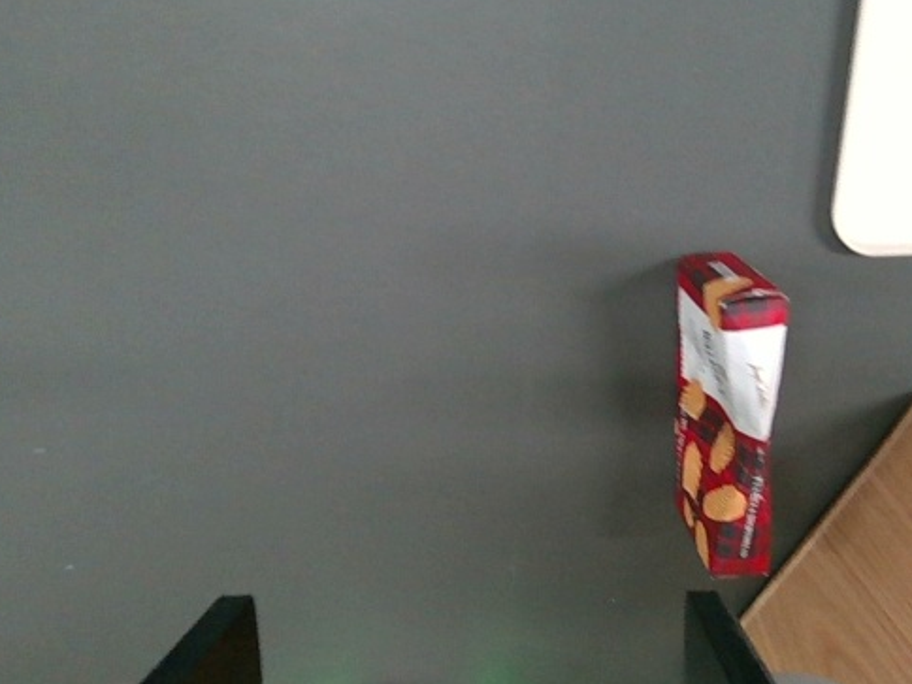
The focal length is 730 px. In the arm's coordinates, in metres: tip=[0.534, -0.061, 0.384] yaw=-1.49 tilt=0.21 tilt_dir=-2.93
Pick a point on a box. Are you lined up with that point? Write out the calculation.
Box: pixel (733, 313)
Where the gripper would land: (483, 242)
Offset right in the picture: about 0.150 m
Offset up in the picture: about -0.024 m
Picture right, in the arm's axes = (cos(yaw), sin(yaw)) = (cos(-1.49), sin(-1.49)) = (0.081, -0.997)
Picture up, in the arm's axes = (-sin(yaw), cos(yaw)) = (0.997, 0.081)
Move = offset right * picture right + offset up * picture up = 0.150 * (0.081, -0.997) + (-0.024) * (0.997, 0.081) = (-0.012, -0.151) m
Target = tip + move = (0.534, -0.061) + (-0.012, -0.151) = (0.522, -0.212) m
Length of the move = sqrt((-0.012)^2 + (-0.151)^2) = 0.151 m
Lined up (within 0.02 m)? 0.151 >= 0.02, so no
